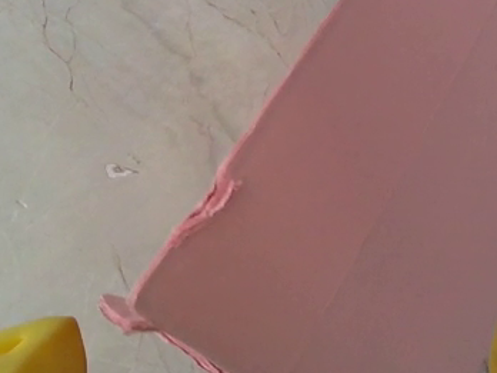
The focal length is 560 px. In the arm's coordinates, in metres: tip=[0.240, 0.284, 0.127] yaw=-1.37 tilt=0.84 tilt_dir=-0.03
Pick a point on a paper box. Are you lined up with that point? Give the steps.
Paper box: at (400, 176)
Going straight down, the gripper lands at: (267, 345)
Error right in the image ≈ 0.033 m
Error up in the image ≈ 0.036 m
Image right, in the arm's axes = (cos(yaw), sin(yaw)) = (cos(-1.37), sin(-1.37)) = (0.199, -0.980)
Image up, in the arm's axes = (-sin(yaw), cos(yaw)) = (0.980, 0.199)
Move = error right * image right + error up * image up = 0.033 * (0.199, -0.980) + 0.036 * (0.980, 0.199) = (0.042, -0.025) m
Goal = tip + move = (0.240, 0.284) + (0.042, -0.025) = (0.282, 0.259) m
Length of the move = sqrt(0.042^2 + (-0.025)^2) = 0.049 m
Lined up (within 0.02 m)? 0.049 >= 0.02, so no
